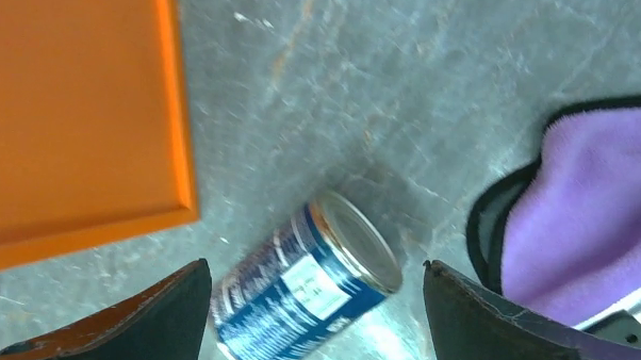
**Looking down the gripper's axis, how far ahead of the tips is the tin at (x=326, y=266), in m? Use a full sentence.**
The fingertips would come level with the tin at (x=326, y=266) after a forward move of 0.053 metres.

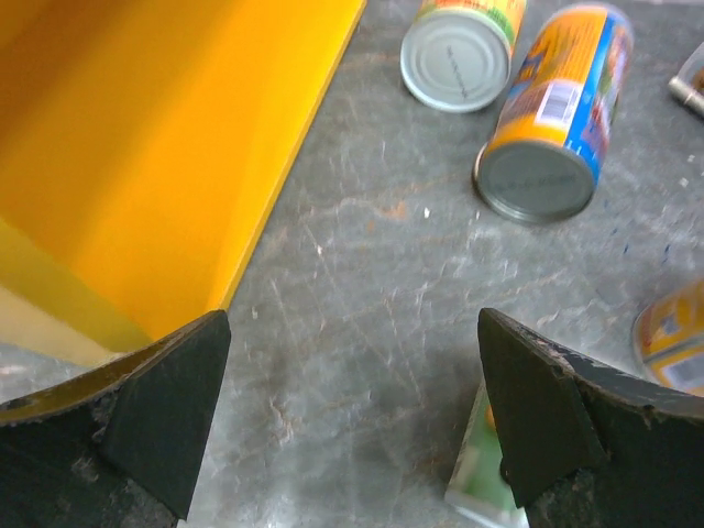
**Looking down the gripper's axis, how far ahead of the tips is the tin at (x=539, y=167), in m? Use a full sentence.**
The fingertips would come level with the tin at (x=539, y=167) after a forward move of 0.108 metres.

